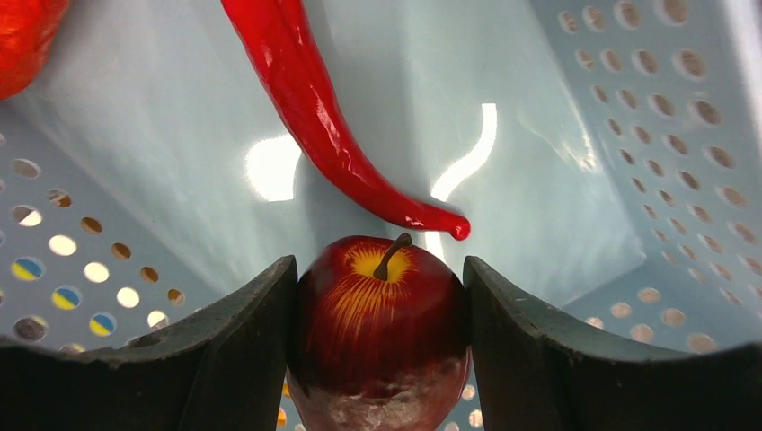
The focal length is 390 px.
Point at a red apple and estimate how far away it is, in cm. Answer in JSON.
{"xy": [379, 356], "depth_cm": 11.0}
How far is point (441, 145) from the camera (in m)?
0.170
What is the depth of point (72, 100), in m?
0.154
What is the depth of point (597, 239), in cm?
19.4
